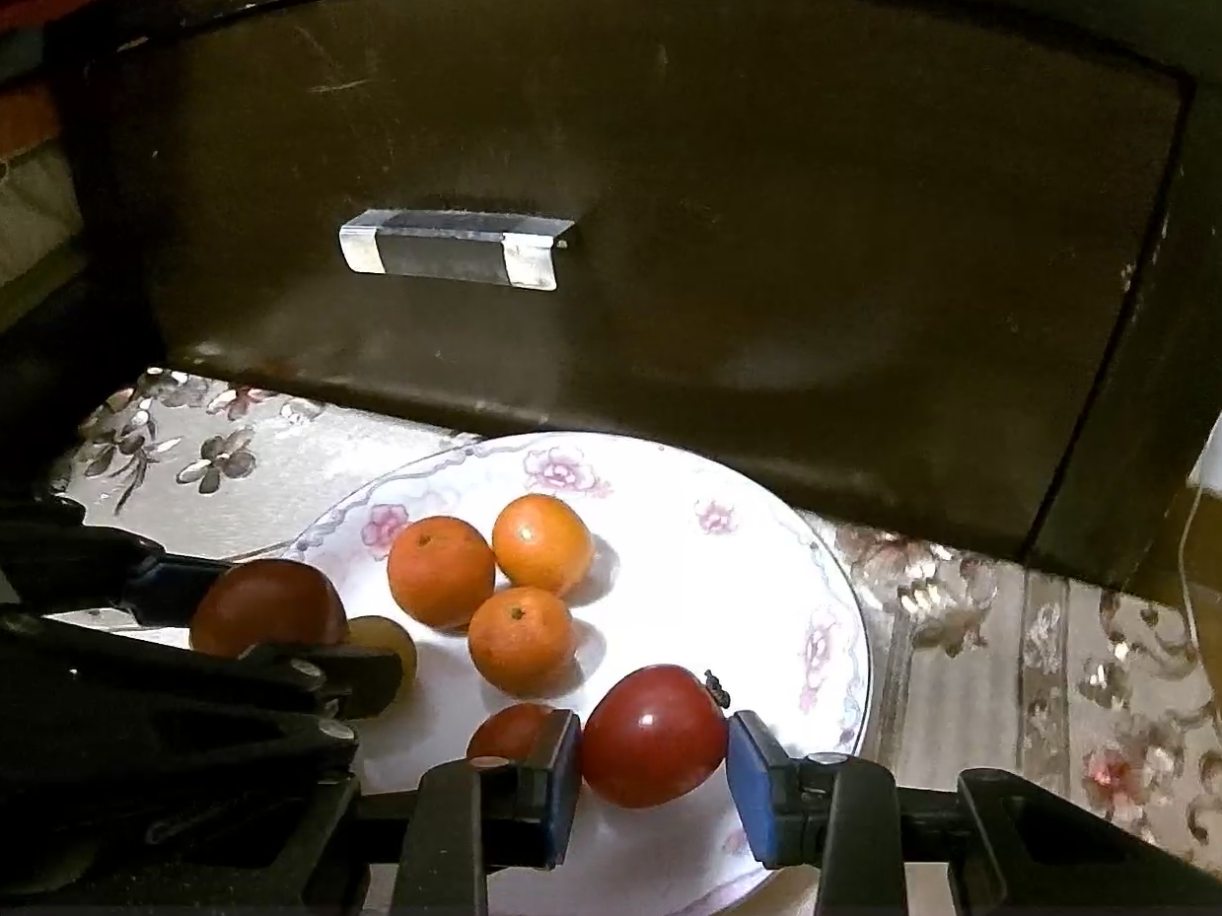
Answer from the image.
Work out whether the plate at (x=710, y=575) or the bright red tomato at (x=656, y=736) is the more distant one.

The plate, I'd say.

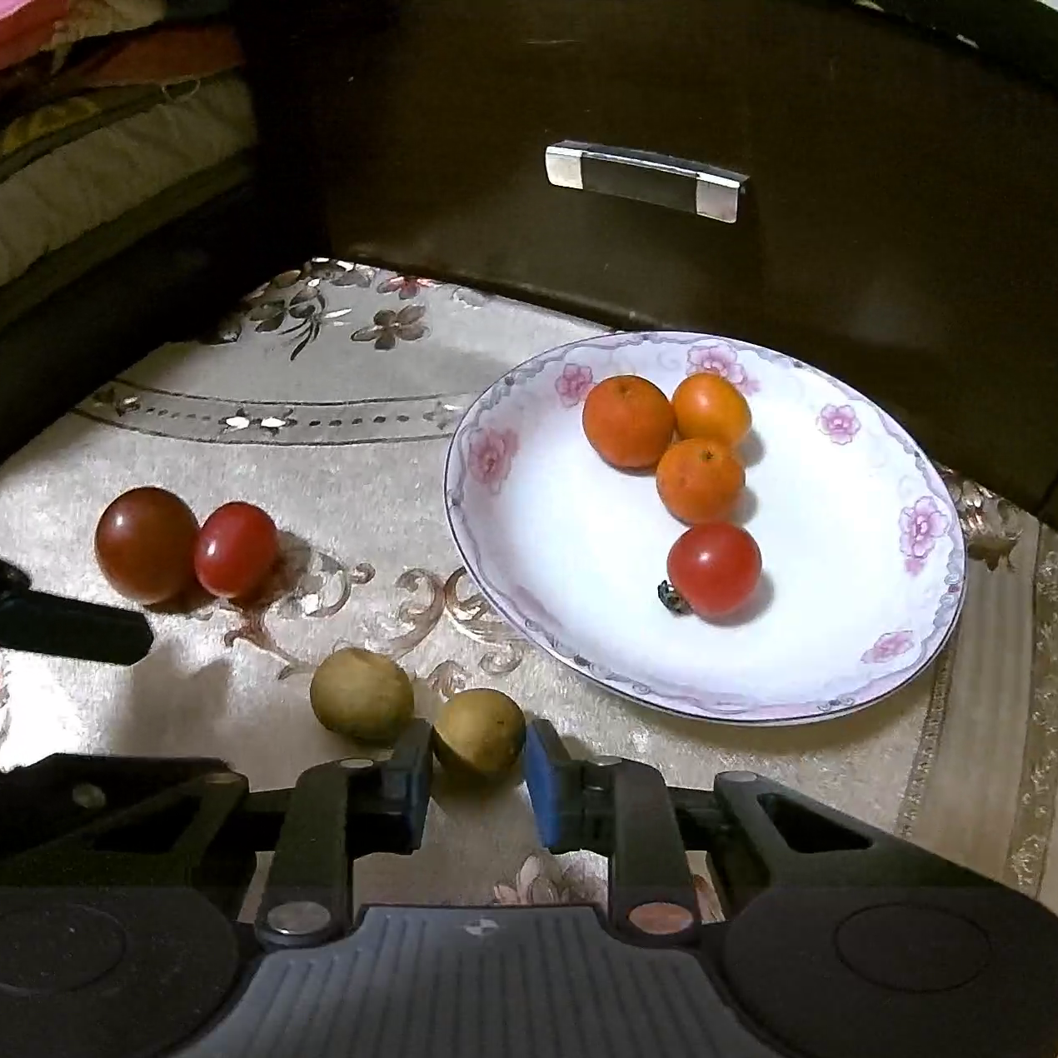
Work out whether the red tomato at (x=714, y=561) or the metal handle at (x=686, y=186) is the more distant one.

The metal handle, I'd say.

